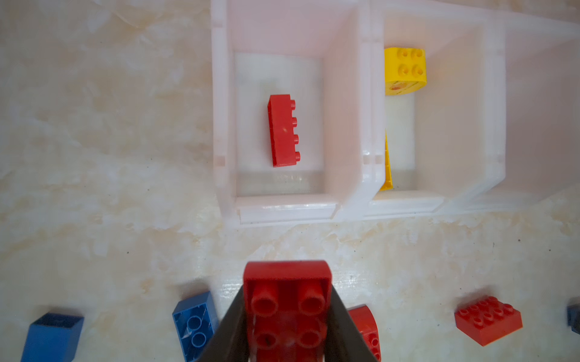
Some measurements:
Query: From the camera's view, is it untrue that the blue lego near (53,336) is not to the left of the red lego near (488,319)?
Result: yes
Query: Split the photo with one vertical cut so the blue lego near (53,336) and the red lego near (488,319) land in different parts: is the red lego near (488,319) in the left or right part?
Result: right
